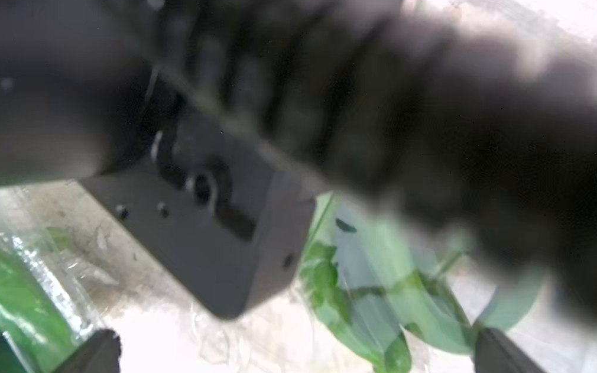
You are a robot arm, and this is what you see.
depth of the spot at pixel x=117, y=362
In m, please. I'd estimate 0.102 m.
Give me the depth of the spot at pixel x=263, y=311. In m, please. Somewhere near 0.194 m.
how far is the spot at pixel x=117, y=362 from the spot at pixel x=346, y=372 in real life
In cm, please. Best guess: 12.5 cm.
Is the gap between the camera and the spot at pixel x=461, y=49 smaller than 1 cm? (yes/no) No.
